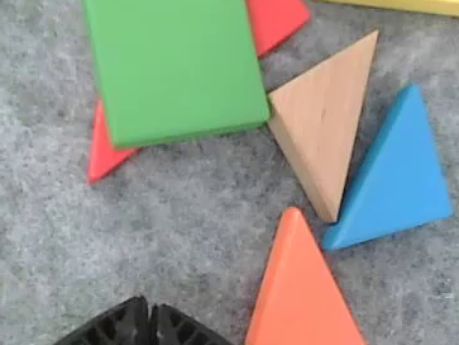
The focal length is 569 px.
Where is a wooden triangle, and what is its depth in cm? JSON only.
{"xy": [330, 112], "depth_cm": 13.6}
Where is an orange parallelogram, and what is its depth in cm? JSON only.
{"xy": [313, 335], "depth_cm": 13.3}
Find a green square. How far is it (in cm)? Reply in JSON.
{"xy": [174, 49], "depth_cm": 12.3}
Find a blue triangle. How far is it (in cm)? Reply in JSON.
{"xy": [395, 170], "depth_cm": 14.0}
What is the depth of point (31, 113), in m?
0.132
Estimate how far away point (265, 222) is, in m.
0.143
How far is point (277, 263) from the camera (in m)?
0.134
